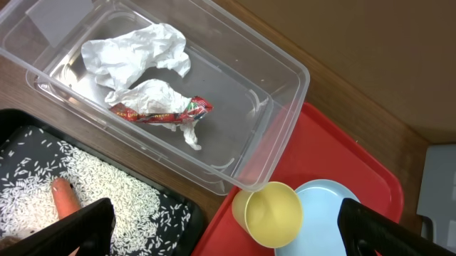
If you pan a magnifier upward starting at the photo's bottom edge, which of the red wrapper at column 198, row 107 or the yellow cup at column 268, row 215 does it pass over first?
the yellow cup
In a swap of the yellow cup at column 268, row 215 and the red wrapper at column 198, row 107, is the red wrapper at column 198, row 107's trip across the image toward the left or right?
right
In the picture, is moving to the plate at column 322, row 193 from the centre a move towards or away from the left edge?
away from
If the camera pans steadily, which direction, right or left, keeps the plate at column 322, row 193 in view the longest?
right
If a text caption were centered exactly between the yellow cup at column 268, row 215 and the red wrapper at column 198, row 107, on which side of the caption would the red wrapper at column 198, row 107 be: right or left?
left
